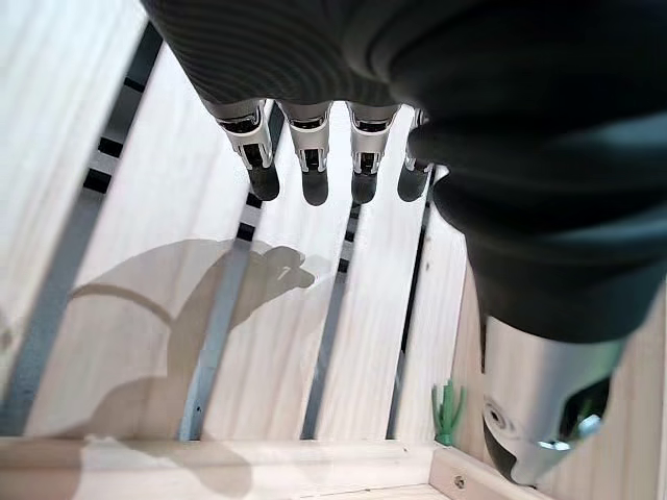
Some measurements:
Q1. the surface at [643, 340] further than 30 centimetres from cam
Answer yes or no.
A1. no

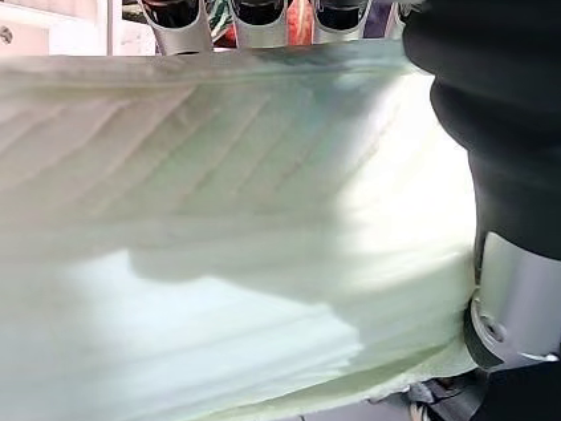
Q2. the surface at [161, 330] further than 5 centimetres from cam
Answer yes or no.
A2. yes

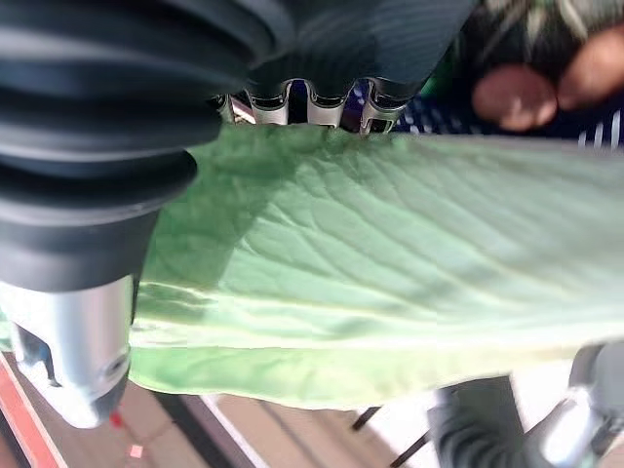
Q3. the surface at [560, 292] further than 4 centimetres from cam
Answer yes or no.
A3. yes

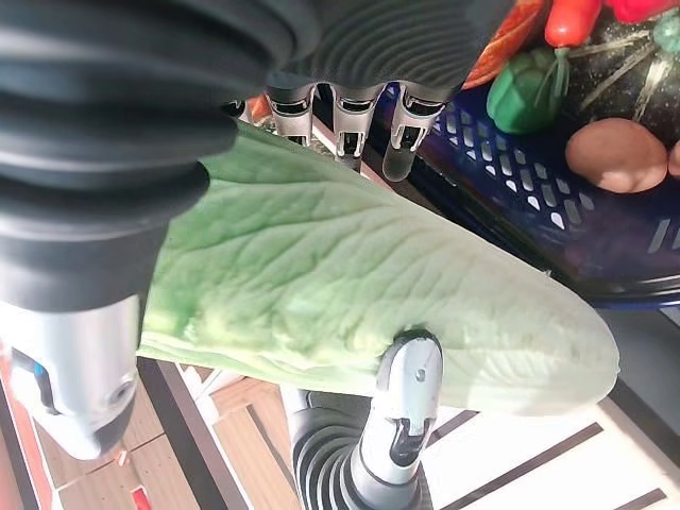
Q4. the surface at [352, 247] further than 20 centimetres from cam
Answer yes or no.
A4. no

